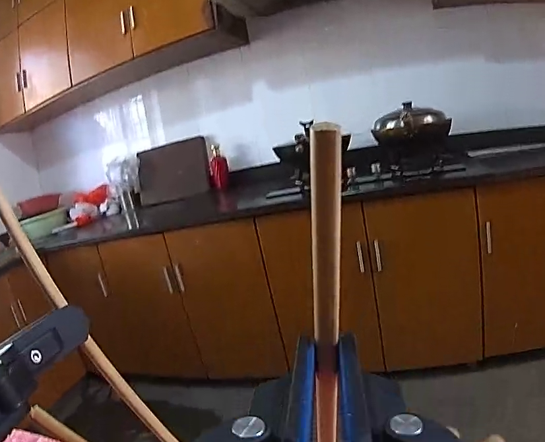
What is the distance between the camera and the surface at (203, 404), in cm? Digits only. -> 158.7
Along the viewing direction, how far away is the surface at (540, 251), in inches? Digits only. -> 45.8
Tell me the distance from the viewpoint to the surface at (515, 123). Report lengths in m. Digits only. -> 1.580
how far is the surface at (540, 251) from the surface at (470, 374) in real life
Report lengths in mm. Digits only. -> 543
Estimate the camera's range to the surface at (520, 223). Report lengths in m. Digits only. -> 1.167
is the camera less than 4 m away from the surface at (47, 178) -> Yes.
